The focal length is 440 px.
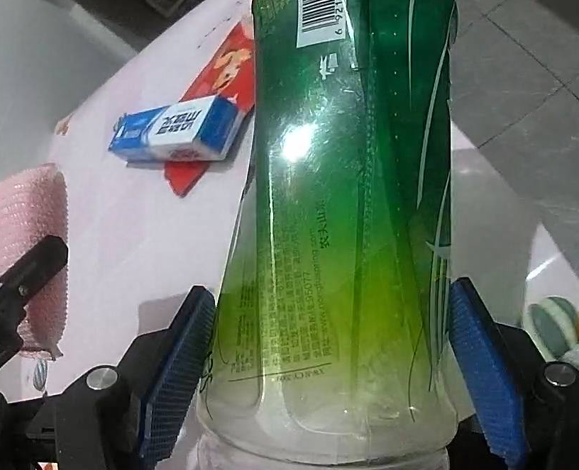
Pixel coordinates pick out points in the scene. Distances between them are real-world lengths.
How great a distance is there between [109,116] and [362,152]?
604mm

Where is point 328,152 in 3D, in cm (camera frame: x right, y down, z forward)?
(0.9, -2.0, 10.3)

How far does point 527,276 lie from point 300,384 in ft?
0.43

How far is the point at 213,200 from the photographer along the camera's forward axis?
1.136 feet

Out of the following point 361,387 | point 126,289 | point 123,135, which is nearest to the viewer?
point 361,387

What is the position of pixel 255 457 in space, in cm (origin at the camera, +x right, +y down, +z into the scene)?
(-0.9, 5.2, 9.2)

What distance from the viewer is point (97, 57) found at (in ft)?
3.79

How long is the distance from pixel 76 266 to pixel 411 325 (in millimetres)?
466

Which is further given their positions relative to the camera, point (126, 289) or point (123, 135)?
point (123, 135)

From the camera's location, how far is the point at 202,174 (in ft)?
1.22

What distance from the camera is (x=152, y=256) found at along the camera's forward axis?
374mm

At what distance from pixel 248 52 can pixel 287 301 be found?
35.9 cm

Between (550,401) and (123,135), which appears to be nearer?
(550,401)

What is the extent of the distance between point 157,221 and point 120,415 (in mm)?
333

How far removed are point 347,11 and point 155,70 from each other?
0.53m

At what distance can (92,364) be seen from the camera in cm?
37.3

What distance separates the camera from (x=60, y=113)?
89.4 cm

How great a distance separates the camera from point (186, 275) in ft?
1.09

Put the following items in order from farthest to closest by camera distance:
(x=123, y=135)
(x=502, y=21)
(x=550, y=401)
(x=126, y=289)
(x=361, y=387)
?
(x=502, y=21)
(x=123, y=135)
(x=126, y=289)
(x=361, y=387)
(x=550, y=401)

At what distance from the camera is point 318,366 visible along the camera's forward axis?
0.311ft

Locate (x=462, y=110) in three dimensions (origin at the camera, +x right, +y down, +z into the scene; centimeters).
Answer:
(34.2, -24.2, 79.0)

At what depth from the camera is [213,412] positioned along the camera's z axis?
0.10 metres

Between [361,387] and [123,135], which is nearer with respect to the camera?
[361,387]
